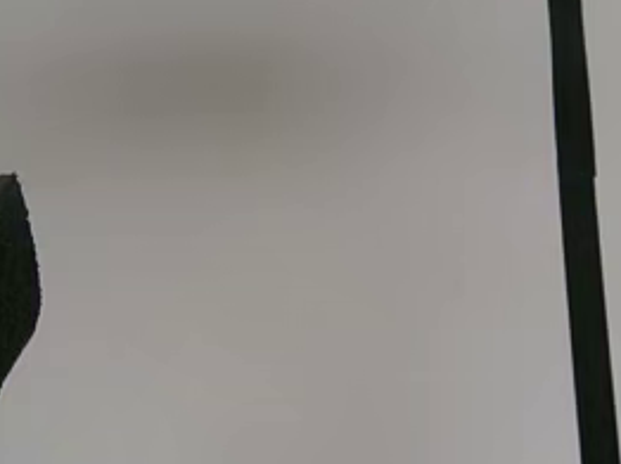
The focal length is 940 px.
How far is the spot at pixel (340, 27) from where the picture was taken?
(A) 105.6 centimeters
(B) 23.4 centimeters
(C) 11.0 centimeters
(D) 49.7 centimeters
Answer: D
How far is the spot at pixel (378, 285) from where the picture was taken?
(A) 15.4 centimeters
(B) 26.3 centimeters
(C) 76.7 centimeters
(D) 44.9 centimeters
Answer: D
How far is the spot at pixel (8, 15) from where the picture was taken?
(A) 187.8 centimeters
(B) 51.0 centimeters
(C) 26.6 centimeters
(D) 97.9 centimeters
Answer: B
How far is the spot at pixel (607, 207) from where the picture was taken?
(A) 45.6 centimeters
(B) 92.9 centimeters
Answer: A
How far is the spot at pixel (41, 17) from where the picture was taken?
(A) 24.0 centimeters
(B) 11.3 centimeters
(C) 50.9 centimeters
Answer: C
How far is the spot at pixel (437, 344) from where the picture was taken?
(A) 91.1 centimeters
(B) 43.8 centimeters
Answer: B
